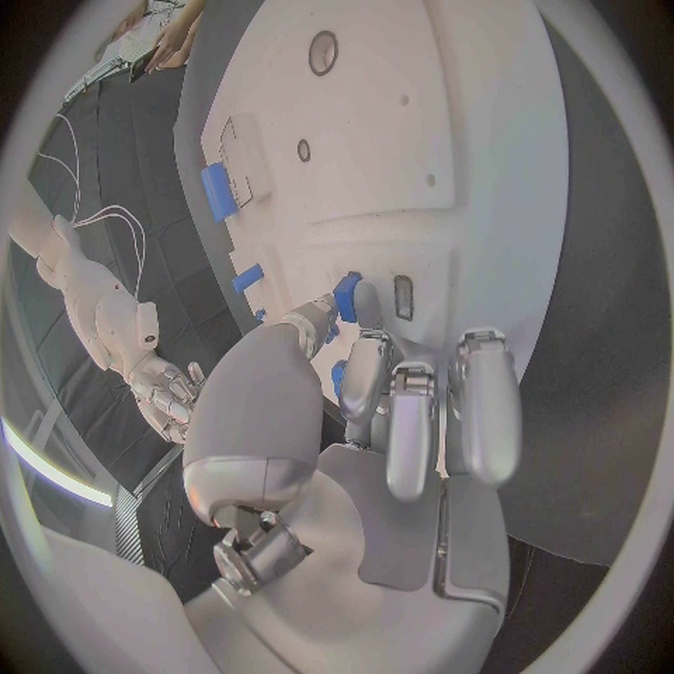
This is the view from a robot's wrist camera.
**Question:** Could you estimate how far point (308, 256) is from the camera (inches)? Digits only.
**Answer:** 6.2

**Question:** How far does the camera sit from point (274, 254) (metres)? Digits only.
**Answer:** 0.196

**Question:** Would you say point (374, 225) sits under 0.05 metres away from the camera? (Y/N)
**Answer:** N

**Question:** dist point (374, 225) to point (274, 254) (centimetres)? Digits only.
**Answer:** 13.3

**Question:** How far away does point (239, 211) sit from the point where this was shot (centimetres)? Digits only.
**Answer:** 21.0

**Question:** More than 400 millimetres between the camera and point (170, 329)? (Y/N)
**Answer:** Y

